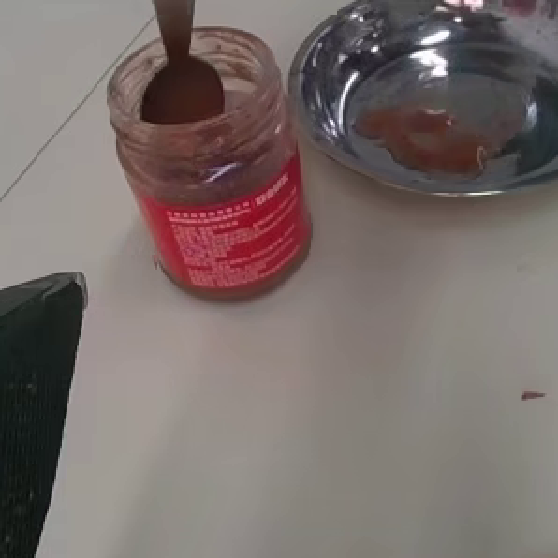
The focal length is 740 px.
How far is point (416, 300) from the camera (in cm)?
25.2
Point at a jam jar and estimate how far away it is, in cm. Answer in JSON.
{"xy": [216, 182], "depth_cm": 21.7}
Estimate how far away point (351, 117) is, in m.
0.319
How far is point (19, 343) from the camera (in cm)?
8.0
